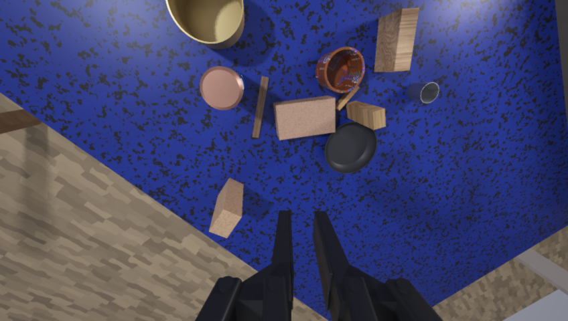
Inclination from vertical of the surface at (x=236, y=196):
0°
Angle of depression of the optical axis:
65°
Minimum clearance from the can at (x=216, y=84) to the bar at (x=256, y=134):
2.7 centimetres
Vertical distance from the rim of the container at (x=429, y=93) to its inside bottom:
3.9 centimetres
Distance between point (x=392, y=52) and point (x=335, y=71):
9.7 centimetres
